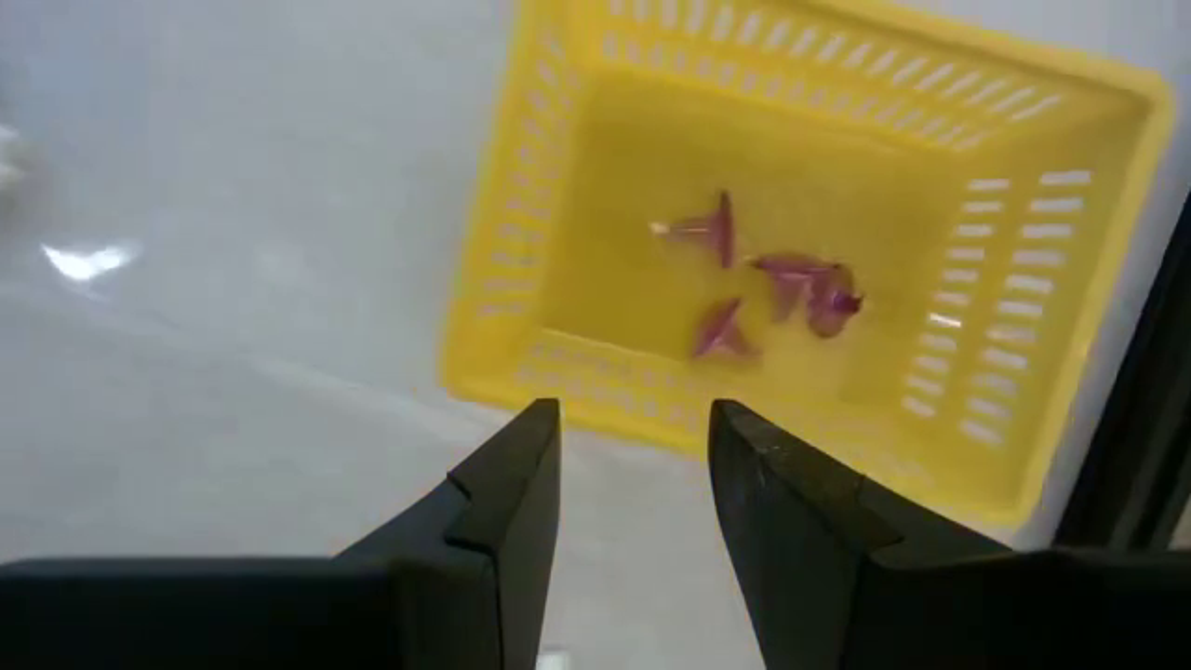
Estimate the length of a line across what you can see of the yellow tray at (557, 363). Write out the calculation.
Real size ~ 15.3 cm
Edge pixels: (491, 155), (1104, 305)
Size in the image = sqrt((1104 - 491)**2 + (305 - 155)**2) = 631 px
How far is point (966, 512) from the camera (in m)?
0.152
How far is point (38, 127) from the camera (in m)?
0.200
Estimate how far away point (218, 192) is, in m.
0.202
